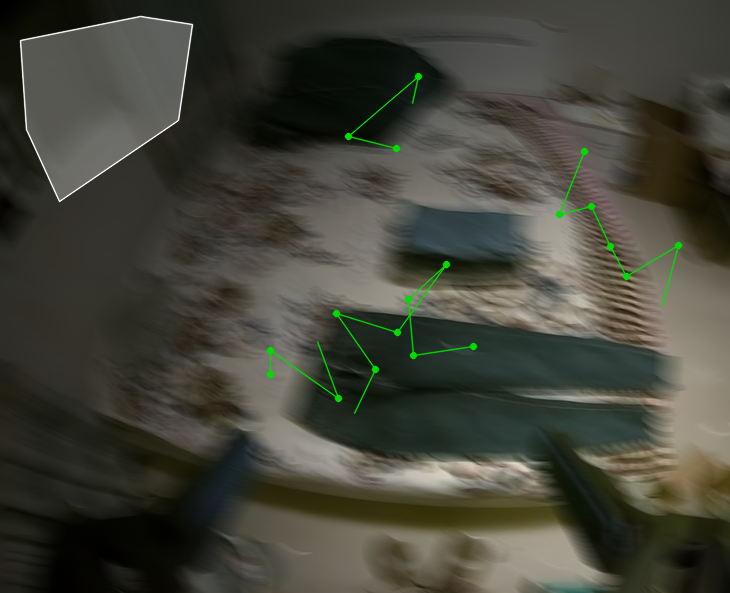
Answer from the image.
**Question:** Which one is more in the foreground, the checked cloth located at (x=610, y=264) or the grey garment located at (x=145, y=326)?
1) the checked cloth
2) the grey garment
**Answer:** 1)

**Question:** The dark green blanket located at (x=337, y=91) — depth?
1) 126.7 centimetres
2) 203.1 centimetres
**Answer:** 1)

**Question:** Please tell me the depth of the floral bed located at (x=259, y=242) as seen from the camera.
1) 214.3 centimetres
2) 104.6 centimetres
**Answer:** 2)

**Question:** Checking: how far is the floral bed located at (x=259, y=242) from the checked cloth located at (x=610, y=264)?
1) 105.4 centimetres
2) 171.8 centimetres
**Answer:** 1)

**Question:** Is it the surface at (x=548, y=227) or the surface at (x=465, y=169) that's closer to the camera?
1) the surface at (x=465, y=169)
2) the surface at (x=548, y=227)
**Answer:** 2)

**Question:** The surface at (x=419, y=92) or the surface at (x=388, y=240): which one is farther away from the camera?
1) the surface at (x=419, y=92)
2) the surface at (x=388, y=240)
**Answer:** 1)

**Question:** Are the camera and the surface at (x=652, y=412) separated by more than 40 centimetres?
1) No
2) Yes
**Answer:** 2)

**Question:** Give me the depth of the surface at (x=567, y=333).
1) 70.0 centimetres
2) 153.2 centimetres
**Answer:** 1)

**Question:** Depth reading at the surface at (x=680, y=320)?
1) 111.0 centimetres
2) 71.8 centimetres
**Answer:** 1)

